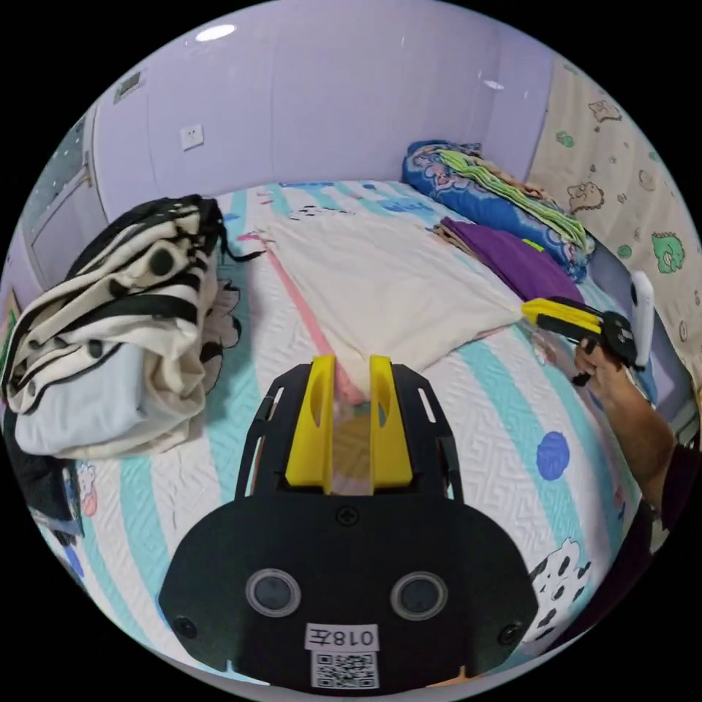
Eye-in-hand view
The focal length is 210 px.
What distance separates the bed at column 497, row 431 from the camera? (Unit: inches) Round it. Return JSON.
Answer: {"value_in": 8}
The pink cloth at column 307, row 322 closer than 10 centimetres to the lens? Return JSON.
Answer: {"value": false}
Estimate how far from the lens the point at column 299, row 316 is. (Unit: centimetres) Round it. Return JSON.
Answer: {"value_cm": 25}
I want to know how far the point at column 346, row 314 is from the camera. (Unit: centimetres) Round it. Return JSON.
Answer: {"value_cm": 25}
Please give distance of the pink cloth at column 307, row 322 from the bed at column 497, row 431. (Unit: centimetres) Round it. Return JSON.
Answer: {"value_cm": 26}
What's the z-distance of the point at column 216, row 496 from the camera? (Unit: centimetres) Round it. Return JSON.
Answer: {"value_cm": 13}
